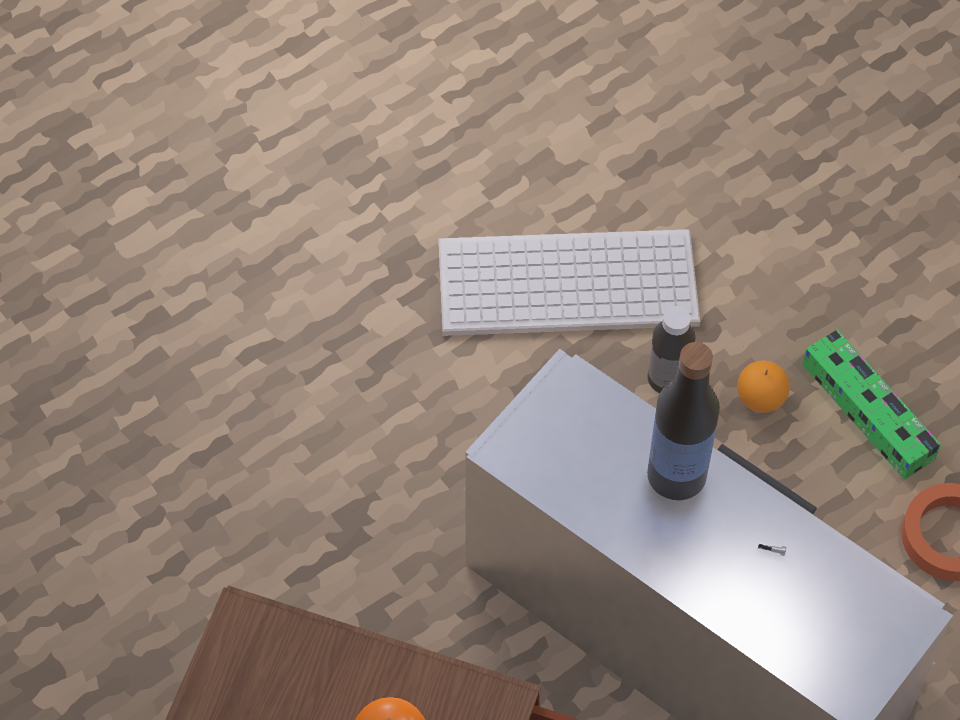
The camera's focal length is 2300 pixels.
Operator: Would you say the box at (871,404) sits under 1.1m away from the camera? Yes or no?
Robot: no
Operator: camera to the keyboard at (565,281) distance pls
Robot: 2.71m
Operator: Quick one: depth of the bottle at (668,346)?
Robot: 2.57m
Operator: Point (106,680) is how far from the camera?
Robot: 2.47m
